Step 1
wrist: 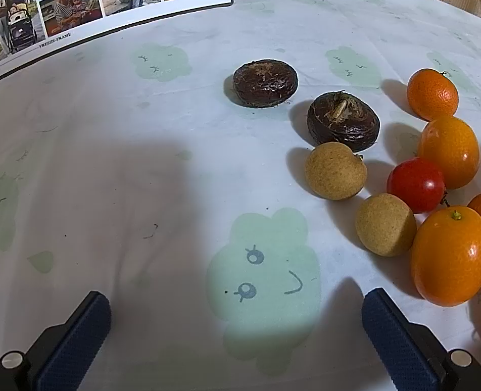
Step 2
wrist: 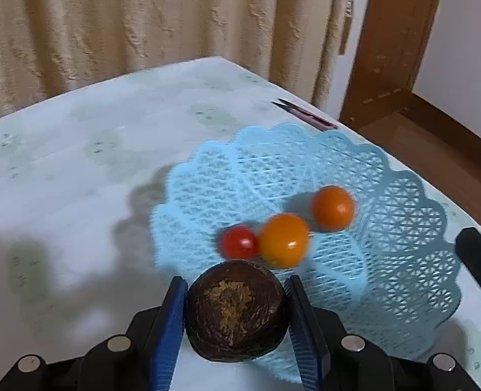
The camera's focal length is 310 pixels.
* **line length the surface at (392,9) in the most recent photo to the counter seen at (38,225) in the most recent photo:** 69.3 inches
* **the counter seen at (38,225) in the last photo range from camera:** 9.3 inches
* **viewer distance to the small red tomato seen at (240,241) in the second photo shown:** 8.5 inches
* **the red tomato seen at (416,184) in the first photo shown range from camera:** 4.9 inches
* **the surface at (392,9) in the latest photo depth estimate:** 50.7 inches
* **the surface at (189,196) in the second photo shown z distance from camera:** 8.8 inches
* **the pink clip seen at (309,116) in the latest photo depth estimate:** 15.5 inches
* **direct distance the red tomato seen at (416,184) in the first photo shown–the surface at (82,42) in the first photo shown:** 12.8 inches
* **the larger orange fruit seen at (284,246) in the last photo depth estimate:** 8.2 inches
